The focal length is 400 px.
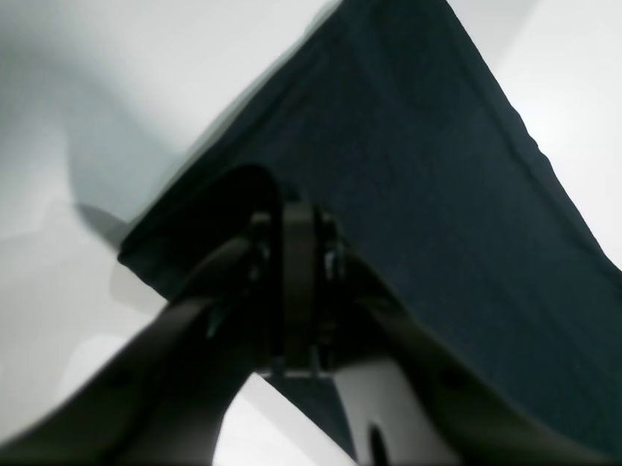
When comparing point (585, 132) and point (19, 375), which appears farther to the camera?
point (585, 132)

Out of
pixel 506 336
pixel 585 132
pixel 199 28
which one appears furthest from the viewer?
pixel 585 132

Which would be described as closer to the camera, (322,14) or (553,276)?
(322,14)

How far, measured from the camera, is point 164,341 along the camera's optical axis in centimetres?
7.0

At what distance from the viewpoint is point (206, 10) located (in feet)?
0.773

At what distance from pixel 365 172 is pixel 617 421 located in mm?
380

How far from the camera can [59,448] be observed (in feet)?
0.161

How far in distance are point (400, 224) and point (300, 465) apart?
168mm

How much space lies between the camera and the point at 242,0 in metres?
0.251

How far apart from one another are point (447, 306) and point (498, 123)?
0.642 ft

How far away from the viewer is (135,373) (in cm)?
6.2

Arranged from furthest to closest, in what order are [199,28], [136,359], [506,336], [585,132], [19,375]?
[585,132] → [506,336] → [199,28] → [19,375] → [136,359]

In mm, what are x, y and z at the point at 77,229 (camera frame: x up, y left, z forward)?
(2, 108, 180)

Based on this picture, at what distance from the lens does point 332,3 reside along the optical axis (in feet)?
0.964

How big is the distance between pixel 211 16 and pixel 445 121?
20.7 centimetres

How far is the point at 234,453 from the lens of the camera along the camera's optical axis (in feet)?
0.649

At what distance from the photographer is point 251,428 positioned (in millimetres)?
204

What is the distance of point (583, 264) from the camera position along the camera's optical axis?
431 mm

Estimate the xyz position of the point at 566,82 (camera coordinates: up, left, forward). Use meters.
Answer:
(0.184, -0.312, 0.508)

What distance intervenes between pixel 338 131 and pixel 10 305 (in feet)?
0.696

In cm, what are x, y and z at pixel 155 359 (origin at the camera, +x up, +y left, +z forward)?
(-2.1, 2.6, 6.5)

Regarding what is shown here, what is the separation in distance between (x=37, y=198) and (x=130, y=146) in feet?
0.164
